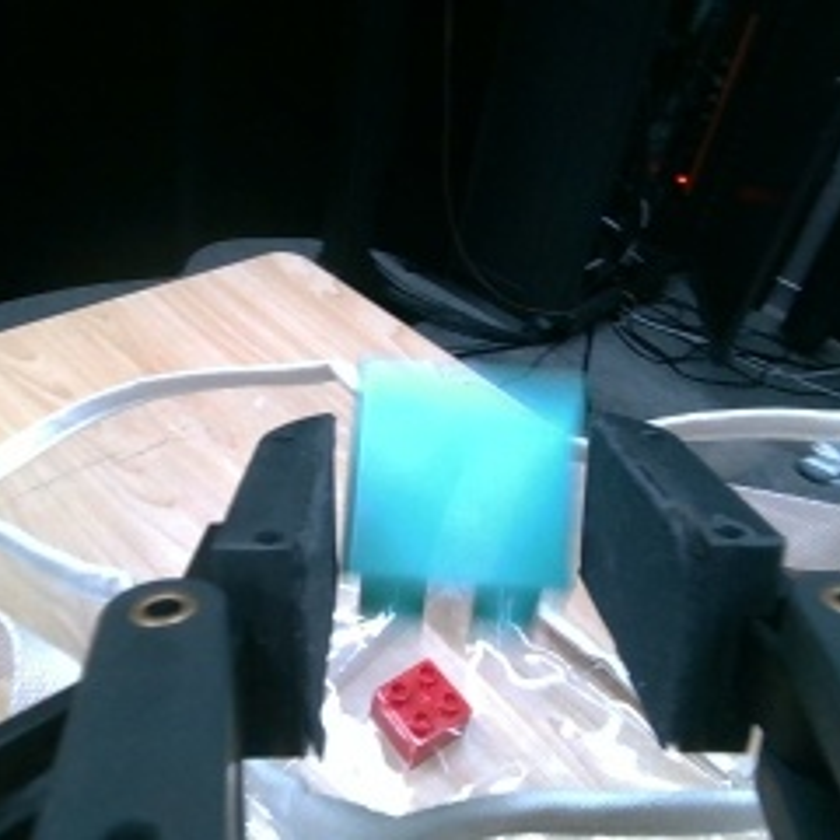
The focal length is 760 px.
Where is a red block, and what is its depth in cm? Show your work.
Position in the image: (421, 705)
Opposite edges: (382, 736), (457, 686)
Apparent span = √((457 − 382)² + (736 − 686)²) = 90 px
Physical span ≈ 3.9 cm
Depth = focal length × physical span ÷ apparent span = 760 × 3.9 ÷ 90 = 32.9 cm
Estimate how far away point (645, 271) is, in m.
2.01
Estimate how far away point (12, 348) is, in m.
0.51
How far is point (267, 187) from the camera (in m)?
1.60
